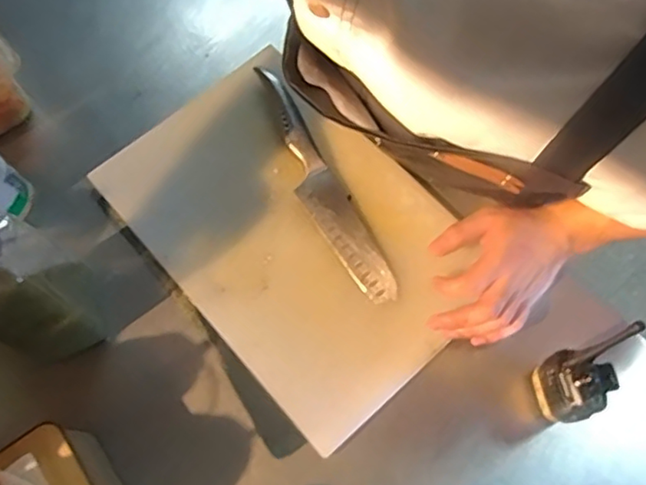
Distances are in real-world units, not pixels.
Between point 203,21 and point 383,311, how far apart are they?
42.6 cm

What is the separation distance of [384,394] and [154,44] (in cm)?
49.6

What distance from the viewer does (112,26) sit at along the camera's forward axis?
0.742m

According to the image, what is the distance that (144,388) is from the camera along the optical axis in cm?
60.9

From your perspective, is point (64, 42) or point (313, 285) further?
point (64, 42)

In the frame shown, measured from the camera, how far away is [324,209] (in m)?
0.630

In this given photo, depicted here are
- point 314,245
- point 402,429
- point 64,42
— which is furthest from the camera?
point 64,42

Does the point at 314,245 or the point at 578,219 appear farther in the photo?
the point at 314,245

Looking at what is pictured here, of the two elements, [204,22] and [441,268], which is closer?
[441,268]

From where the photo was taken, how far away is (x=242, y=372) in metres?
0.579

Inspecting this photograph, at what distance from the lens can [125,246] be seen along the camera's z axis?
638 millimetres

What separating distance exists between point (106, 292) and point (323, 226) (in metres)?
0.234

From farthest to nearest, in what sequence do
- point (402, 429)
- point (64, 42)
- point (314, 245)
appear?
point (64, 42) → point (314, 245) → point (402, 429)

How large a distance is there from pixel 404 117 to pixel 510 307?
10.82 inches

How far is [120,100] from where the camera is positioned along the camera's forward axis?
27.43 inches

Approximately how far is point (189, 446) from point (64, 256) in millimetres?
233

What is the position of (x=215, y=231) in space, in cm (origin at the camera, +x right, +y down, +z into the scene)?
(-11.3, -1.2, 63.3)

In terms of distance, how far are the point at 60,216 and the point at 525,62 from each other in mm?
548

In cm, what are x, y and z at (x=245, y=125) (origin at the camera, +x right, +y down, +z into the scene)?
(-8.8, -13.2, 67.4)

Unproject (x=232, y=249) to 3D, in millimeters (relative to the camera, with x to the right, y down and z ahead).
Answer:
(-94, 7, 624)

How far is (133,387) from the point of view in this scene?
0.608 meters

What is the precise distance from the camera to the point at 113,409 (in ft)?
1.957

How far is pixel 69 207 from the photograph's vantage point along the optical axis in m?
0.657
